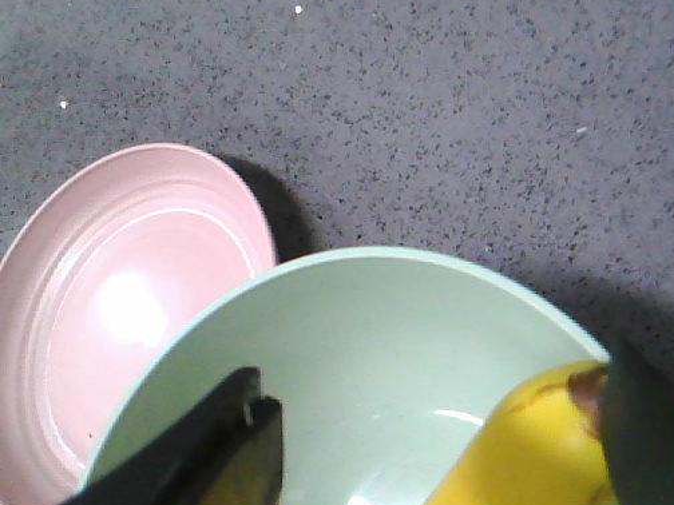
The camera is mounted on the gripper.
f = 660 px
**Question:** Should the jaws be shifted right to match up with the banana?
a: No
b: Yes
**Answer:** b: Yes

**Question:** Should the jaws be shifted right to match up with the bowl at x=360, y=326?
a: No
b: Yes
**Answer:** a: No

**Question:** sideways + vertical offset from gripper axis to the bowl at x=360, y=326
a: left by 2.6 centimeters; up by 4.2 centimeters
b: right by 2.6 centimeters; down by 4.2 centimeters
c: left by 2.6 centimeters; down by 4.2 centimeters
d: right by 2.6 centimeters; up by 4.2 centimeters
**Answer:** c: left by 2.6 centimeters; down by 4.2 centimeters

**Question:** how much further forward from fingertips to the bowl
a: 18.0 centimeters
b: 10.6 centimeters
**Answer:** b: 10.6 centimeters

